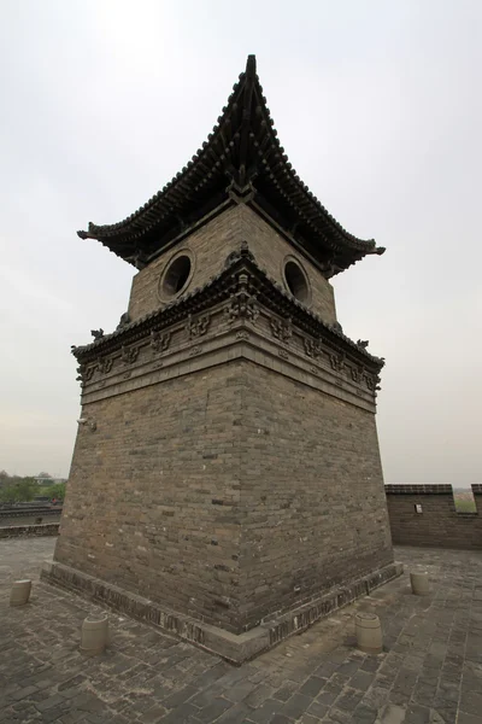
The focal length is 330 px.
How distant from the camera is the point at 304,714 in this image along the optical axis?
3668mm

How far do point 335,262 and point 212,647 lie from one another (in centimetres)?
1112

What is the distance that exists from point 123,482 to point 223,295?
193 inches

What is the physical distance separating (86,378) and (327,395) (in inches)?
292

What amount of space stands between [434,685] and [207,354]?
5883mm

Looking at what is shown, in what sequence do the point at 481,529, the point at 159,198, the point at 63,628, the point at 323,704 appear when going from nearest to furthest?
the point at 323,704 < the point at 63,628 < the point at 159,198 < the point at 481,529

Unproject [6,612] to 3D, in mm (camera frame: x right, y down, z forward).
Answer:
(-4673, 4985, 6664)

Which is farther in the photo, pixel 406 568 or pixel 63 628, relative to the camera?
pixel 406 568

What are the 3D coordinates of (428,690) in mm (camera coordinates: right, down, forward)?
(2326, 4076, 4148)

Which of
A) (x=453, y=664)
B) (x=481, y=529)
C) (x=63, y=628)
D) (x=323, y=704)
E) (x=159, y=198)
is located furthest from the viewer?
(x=481, y=529)

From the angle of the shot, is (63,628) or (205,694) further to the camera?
(63,628)

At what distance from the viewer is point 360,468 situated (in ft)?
30.6

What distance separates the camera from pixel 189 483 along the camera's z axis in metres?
6.17

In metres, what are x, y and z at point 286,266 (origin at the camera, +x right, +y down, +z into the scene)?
(1.32, -2.81, 9.79)

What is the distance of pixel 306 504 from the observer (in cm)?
680

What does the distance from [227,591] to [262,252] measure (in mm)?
7012

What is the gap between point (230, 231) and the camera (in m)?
8.03

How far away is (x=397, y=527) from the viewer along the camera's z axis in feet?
49.6

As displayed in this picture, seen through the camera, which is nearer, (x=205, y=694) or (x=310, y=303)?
(x=205, y=694)

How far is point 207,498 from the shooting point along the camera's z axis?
18.8 feet

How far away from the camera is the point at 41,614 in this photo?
6.54 m

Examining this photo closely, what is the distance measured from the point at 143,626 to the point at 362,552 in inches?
210

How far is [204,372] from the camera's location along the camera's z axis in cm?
680
